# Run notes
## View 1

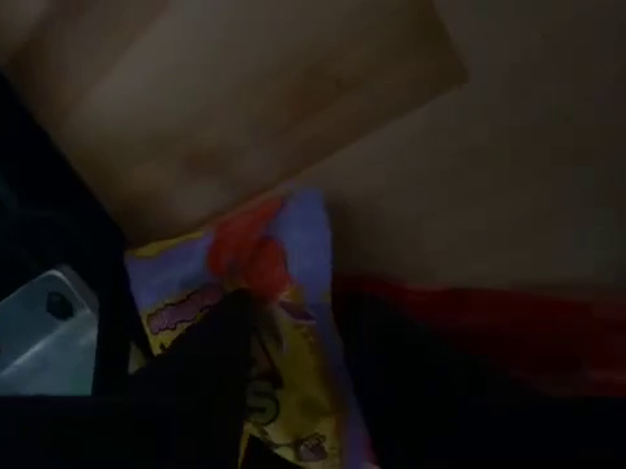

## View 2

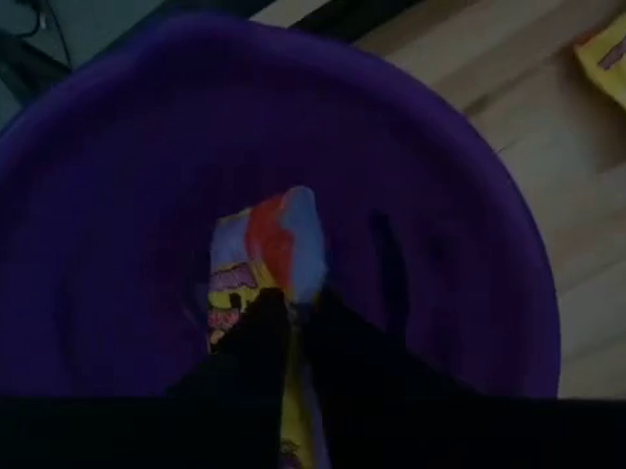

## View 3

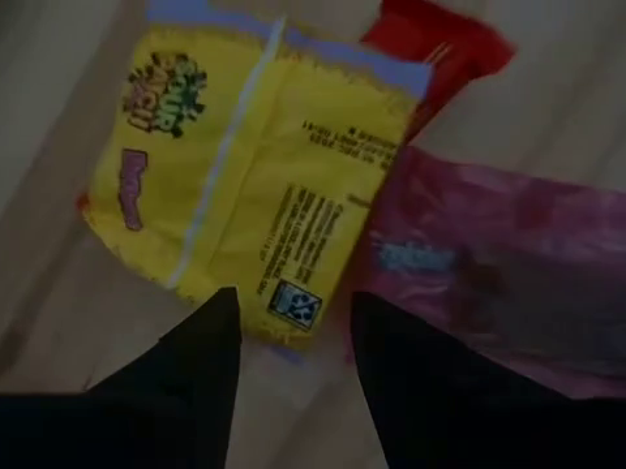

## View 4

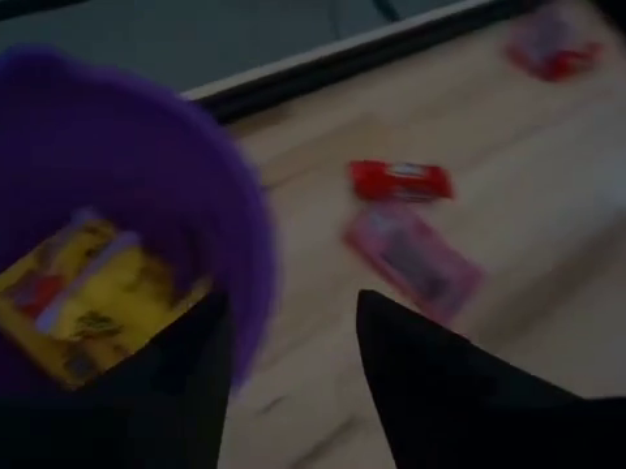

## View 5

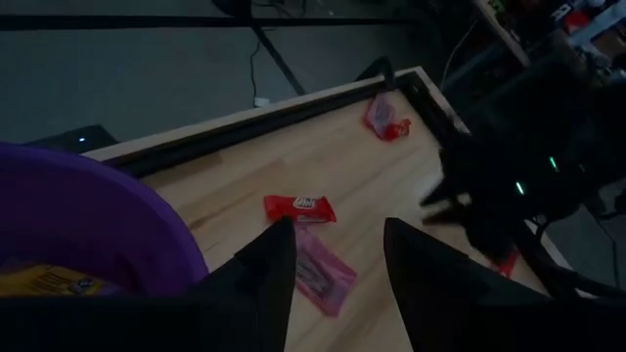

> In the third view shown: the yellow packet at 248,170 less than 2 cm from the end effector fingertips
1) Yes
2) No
2
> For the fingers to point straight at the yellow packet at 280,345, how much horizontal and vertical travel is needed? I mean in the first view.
0.6 cm to the left / 0.1 cm down
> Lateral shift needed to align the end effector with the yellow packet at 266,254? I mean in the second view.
0.9 cm to the left
